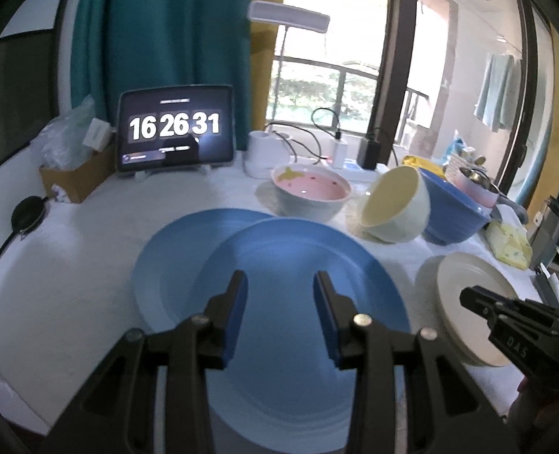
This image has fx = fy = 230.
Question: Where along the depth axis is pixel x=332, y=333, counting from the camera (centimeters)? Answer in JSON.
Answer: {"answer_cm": 7.8}

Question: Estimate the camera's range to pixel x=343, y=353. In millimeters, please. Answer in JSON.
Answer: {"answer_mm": 68}

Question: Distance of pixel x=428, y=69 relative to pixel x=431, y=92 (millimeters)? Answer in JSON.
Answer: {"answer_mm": 269}

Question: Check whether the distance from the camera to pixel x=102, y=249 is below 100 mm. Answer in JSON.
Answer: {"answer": false}

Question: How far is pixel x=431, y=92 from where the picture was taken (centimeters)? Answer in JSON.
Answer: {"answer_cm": 159.1}

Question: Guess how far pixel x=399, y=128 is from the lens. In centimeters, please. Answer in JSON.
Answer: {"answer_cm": 193.6}

